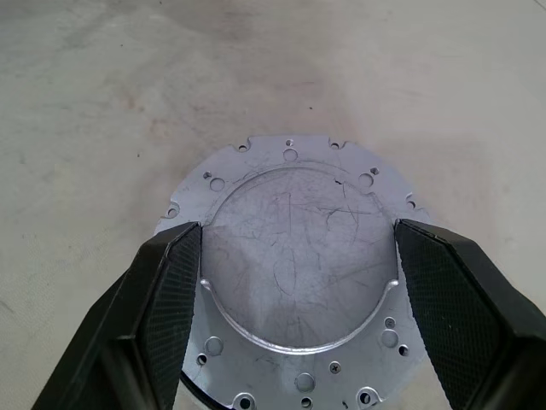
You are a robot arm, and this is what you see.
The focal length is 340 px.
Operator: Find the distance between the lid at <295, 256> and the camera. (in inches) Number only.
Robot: 3
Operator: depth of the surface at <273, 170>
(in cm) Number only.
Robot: 10
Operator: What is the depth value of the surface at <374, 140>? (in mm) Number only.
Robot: 126
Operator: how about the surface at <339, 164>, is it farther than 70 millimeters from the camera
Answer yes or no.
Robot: yes
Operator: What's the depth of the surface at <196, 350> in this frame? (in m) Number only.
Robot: 0.08
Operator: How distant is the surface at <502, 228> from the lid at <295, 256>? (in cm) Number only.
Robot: 8
